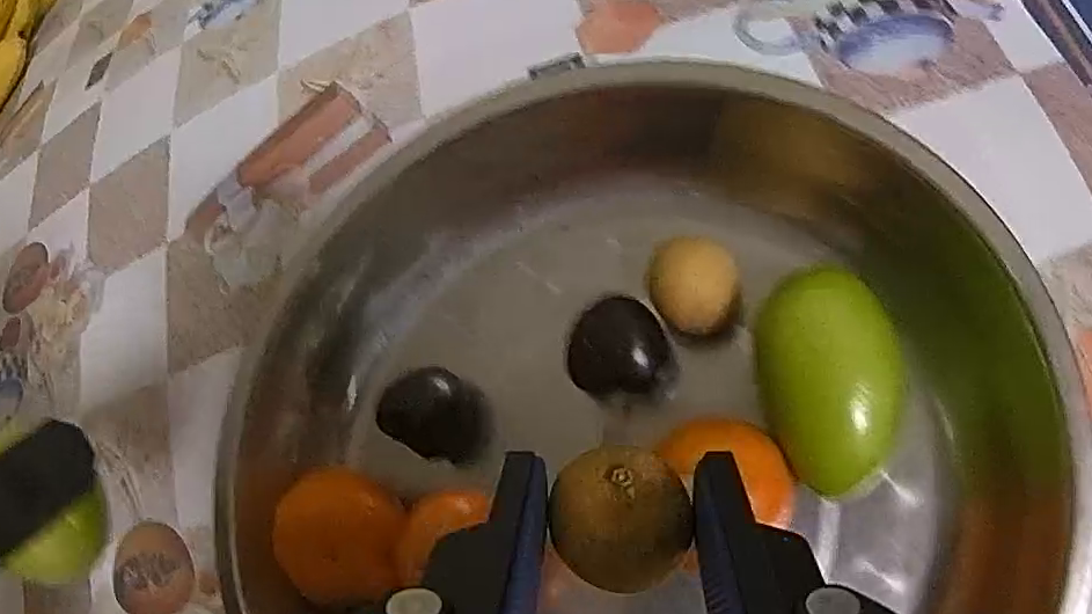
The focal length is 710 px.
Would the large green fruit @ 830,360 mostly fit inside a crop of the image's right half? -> Yes.
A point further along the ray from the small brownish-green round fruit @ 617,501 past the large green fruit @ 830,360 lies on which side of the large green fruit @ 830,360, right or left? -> Right.
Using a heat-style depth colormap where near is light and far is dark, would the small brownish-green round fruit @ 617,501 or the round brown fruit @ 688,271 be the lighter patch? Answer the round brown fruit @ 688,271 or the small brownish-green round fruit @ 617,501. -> The small brownish-green round fruit.
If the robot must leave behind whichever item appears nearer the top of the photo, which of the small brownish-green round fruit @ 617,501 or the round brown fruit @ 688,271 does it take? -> The small brownish-green round fruit.
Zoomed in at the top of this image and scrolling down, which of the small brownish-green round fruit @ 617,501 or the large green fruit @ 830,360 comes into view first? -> The large green fruit.
